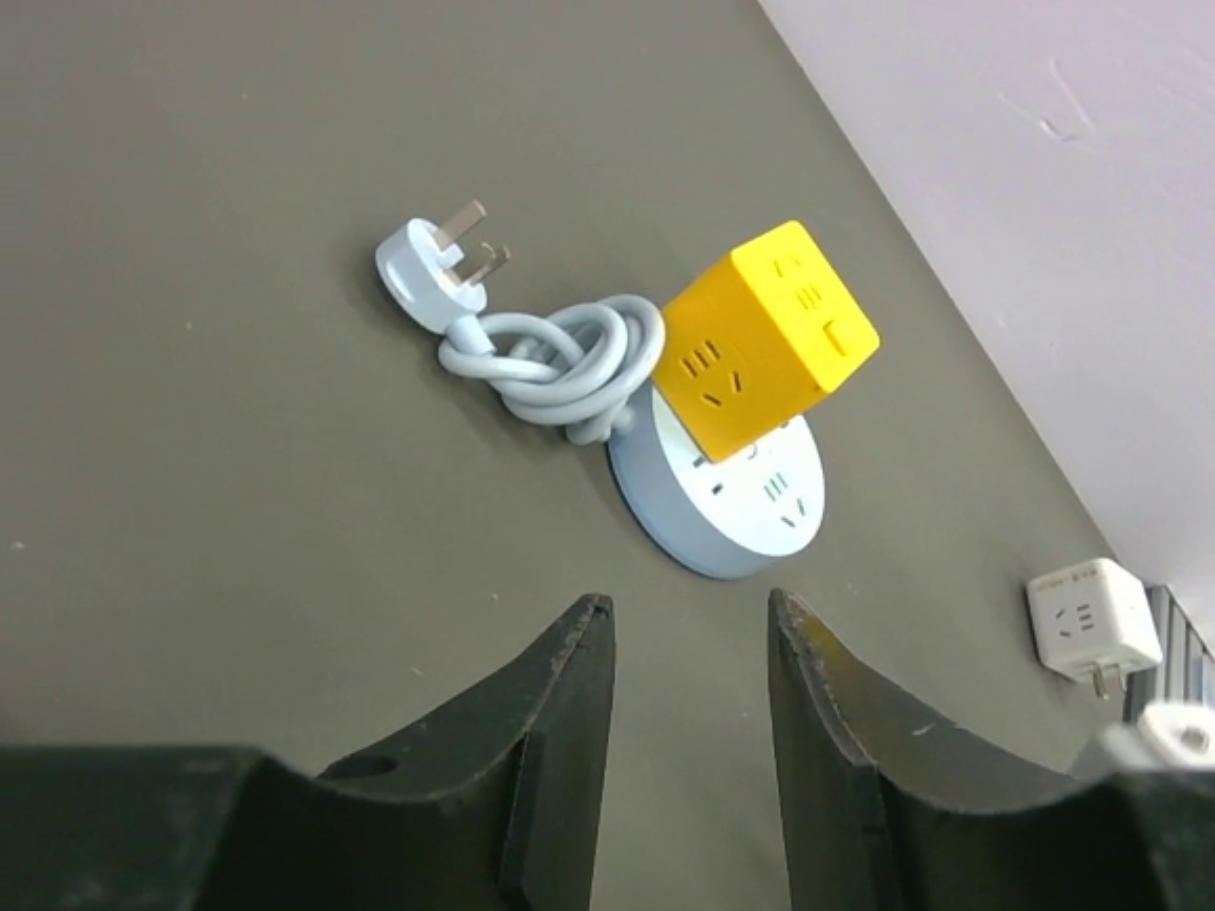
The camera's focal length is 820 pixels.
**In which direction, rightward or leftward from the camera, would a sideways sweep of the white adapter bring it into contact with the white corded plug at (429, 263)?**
leftward

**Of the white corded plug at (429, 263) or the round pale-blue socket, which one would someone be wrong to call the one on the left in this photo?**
the round pale-blue socket

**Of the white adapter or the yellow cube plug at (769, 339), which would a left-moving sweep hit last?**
the yellow cube plug

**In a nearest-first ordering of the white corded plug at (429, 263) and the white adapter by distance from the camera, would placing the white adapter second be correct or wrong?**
correct

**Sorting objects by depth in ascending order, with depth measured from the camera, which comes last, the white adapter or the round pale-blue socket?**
the white adapter

